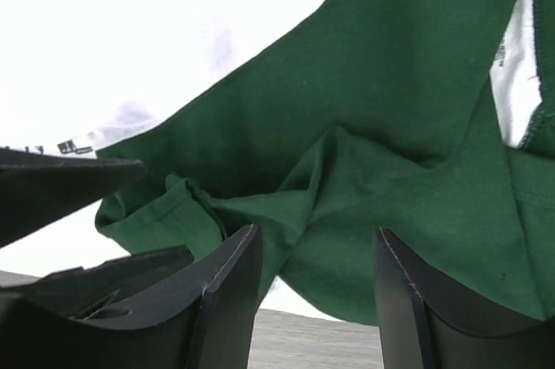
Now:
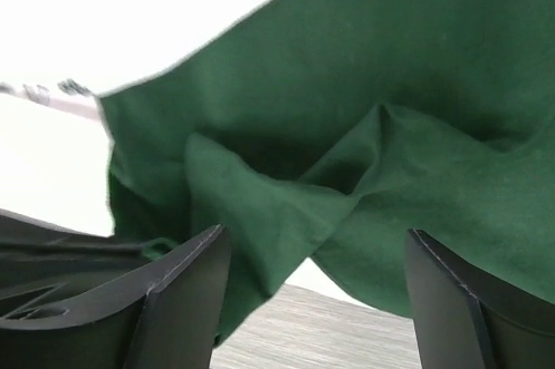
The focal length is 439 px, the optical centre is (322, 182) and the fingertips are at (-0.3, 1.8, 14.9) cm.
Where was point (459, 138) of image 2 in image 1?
[395, 161]
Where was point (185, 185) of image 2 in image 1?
[168, 218]
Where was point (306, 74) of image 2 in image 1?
[271, 123]
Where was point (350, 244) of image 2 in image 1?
[316, 264]
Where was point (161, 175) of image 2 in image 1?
[147, 211]
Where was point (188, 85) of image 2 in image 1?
[173, 136]
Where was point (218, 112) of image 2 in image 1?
[195, 156]
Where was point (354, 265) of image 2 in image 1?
[322, 283]
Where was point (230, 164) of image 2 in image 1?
[204, 196]
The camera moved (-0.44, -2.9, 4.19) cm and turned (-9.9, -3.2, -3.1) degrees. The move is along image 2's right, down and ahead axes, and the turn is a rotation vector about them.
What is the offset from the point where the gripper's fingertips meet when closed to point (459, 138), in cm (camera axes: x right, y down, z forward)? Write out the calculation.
Same point in image 1: (395, 161)
Lens distortion: small
With the camera's turn undone = (395, 161) rotated by (9.9, 3.2, 3.1) degrees = (426, 88)
Disparity in y = 88 − 138 = -50 px
Pixels from centre = 88 − 182 = -94 px
Depth = (focal length × move down − pixels from centre × move ahead) ÷ disparity = (439 × (-2.9) − (-94) × 4.19) ÷ (-50) = (-1273.1 − (-393.86)) ÷ (-50) = -879.24 ÷ (-50) = 17.6 cm
Right of the camera = (x − centre x) × depth ÷ focal length = (459 − 322) × 17.6 ÷ 439 = 5.5 cm
Down from the camera = (y − centre y) × depth ÷ focal length = (138 − 182) × 17.6 ÷ 439 = -1.8 cm
From the fingertips = (right, down, depth) − fingertips = (5.5, -1.8, 17.6) − (-0.3, 1.8, 14.9) = (5.8, -3.6, 2.7) cm
Between the fingers? no
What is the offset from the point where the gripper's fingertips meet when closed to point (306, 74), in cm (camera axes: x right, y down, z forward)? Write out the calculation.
Same point in image 1: (271, 123)
Lens distortion: small
With the camera's turn undone = (271, 123) rotated by (9.9, 3.2, 3.1) degrees = (300, 41)
Disparity in y = 41 − 74 = -33 px
Pixels from centre = 41 − 182 = -141 px
Depth = (focal length × move down − pixels from centre × move ahead) ÷ disparity = (439 × (-2.9) − (-141) × 4.19) ÷ (-33) = (-1273.1 − (-590.79)) ÷ (-33) = -682.31 ÷ (-33) = 20.7 cm
Right of the camera = (x − centre x) × depth ÷ focal length = (306 − 322) × 20.7 ÷ 439 = -0.8 cm
Down from the camera = (y − centre y) × depth ÷ focal length = (74 − 182) × 20.7 ÷ 439 = -5.1 cm
From the fingertips = (right, down, depth) − fingertips = (-0.8, -5.1, 20.7) − (-0.3, 1.8, 14.9) = (-0.5, -6.9, 5.8) cm
Between the fingers? no
